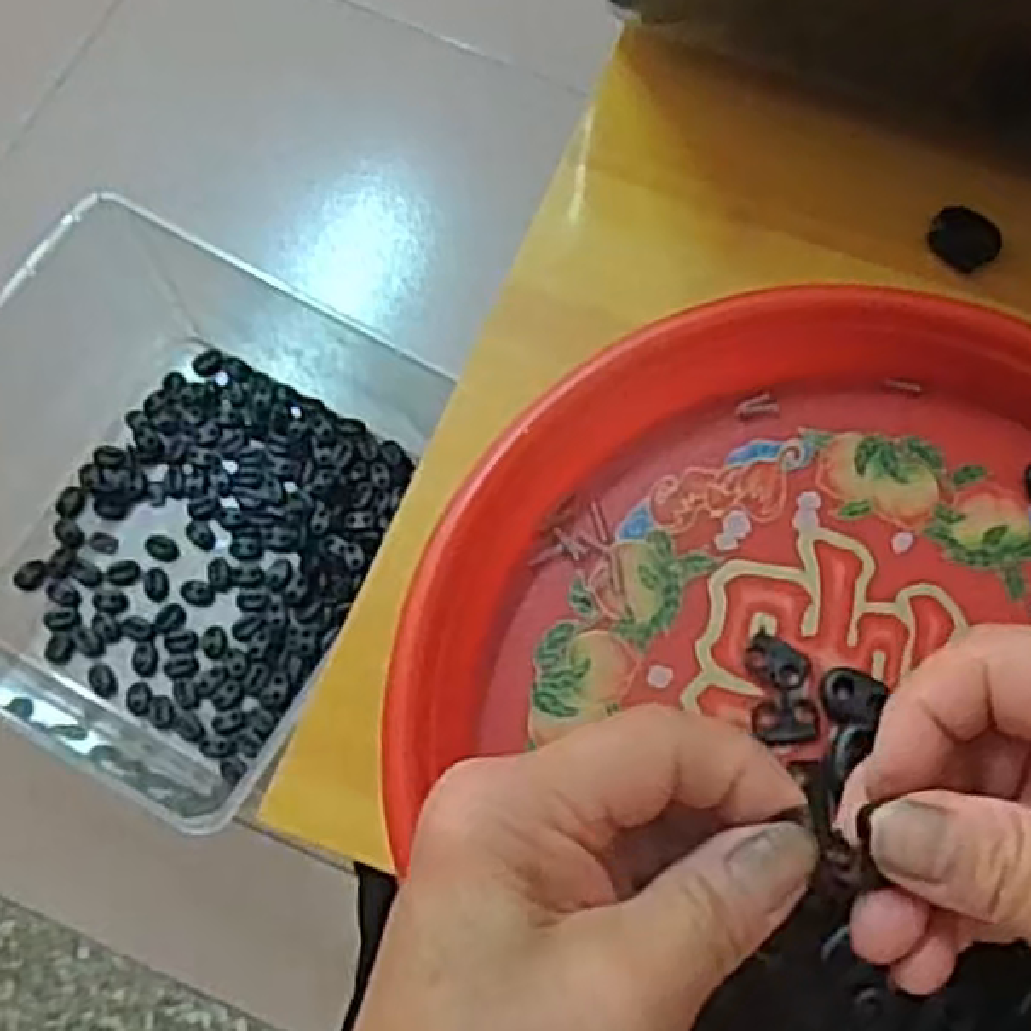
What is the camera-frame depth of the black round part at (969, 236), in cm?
38.2
